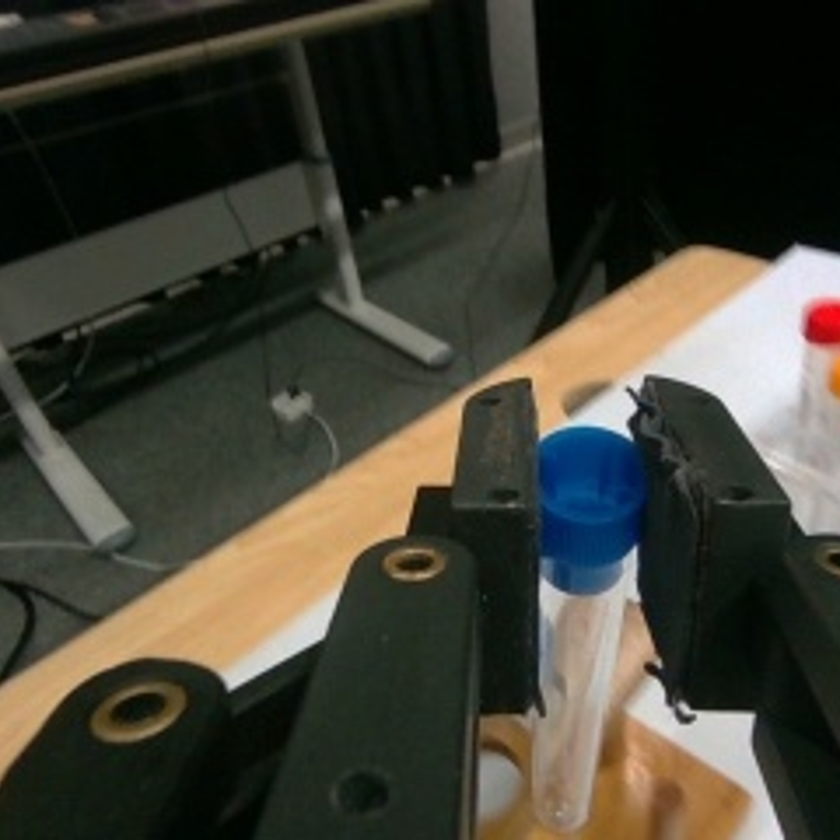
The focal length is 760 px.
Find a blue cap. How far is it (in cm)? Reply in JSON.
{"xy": [593, 488], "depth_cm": 9.6}
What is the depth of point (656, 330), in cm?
58.5
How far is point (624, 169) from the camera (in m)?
1.492
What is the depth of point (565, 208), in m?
1.569
